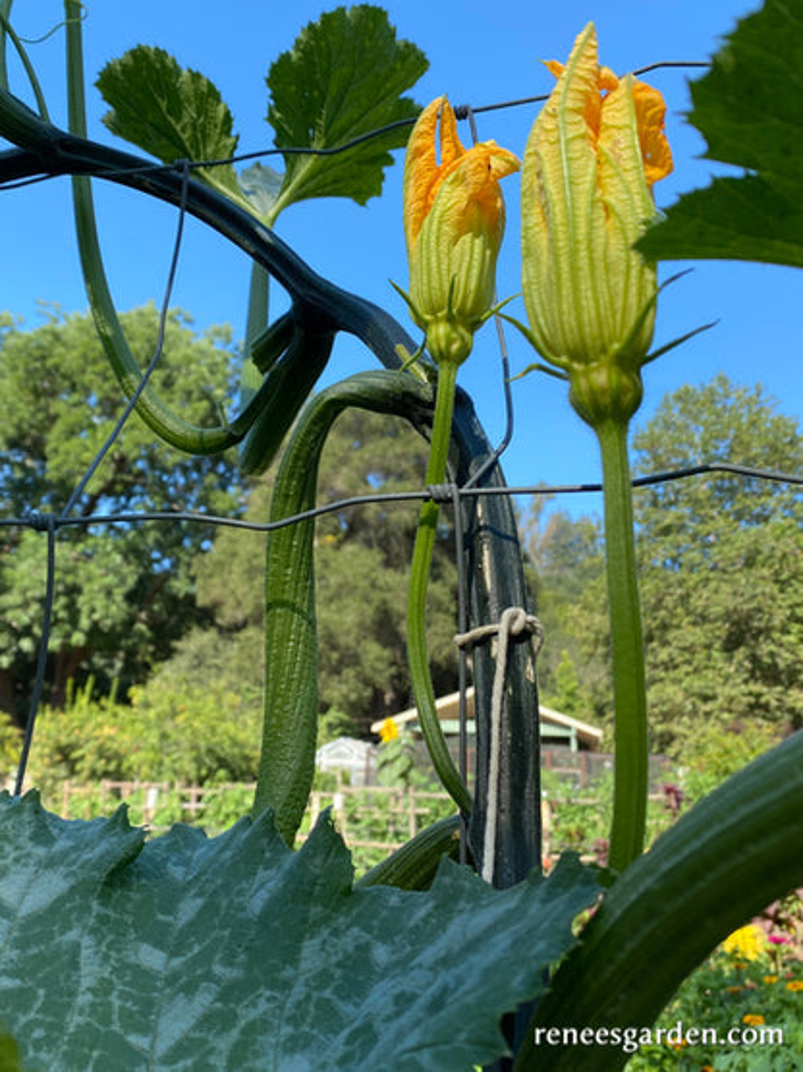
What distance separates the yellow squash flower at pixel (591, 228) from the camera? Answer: 451 millimetres
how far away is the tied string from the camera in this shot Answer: 459 millimetres
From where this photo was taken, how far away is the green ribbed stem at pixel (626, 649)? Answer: 448 millimetres
